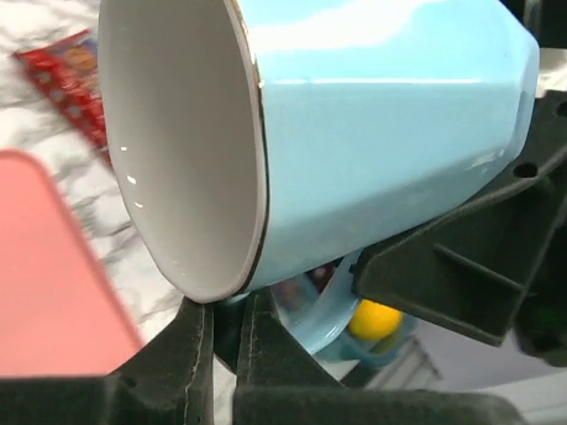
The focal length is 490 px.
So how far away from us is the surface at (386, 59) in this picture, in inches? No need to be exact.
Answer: 4 in.
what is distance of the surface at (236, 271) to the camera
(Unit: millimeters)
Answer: 103 mm.
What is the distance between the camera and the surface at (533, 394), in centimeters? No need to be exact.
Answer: 51 cm.
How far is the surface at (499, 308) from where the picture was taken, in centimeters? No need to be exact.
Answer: 18 cm.
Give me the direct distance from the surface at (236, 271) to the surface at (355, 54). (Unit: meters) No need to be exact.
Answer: 0.05 m.
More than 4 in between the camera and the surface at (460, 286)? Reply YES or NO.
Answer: YES.
